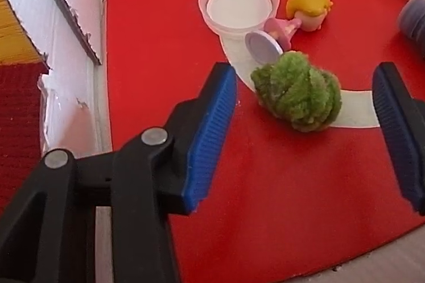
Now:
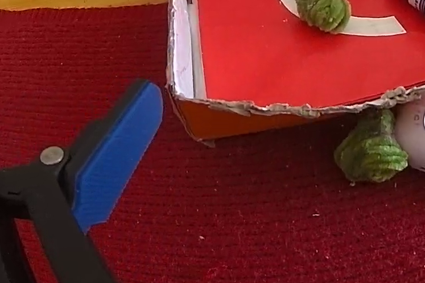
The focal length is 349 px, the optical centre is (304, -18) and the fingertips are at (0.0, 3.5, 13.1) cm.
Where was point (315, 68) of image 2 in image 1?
[290, 197]
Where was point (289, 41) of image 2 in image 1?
[245, 144]
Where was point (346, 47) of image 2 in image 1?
[337, 152]
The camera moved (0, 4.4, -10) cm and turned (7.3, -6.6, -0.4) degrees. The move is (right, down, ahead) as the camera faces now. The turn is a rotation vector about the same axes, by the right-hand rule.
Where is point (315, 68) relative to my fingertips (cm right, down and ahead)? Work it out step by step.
Same point in image 1: (290, 197)
Lens distortion: too large to triangulate
Depth ≈ 20.5 cm
Right of the camera = (x - centre x) · depth / focal length = (315 - 304) · 20.5 / 349 = 0.6 cm
Down from the camera = (y - centre y) · depth / focal length = (68 - (-18)) · 20.5 / 349 = 5.1 cm
Offset = (right, down, depth) - fingertips = (0.6, 5.1, 20.5) - (0.0, 3.5, 13.1) = (0.6, 1.6, 7.4) cm
If I closed now, would that point be between the fingertips? no
